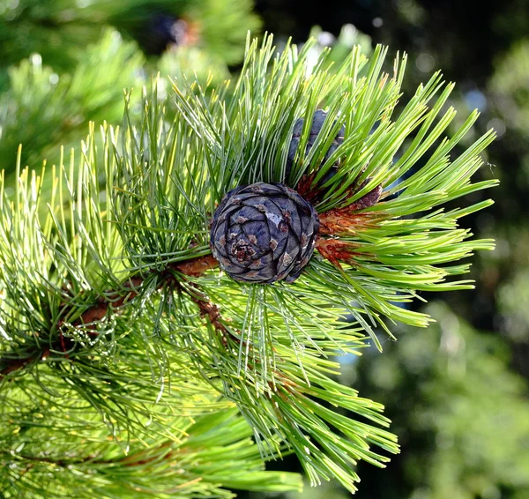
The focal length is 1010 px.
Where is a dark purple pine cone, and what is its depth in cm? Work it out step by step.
Pixel: (264, 233)
Edges: (210, 242), (318, 226)
Apparent span = √((318 - 210)² + (242 - 226)²) = 109 px
Actual span ≈ 5.2 cm
Distance = focal length × actual span / apparent span = 1010 × 5.2 / 109 = 48.2 cm
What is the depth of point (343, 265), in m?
0.52
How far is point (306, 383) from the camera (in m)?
0.55
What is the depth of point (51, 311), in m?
0.56
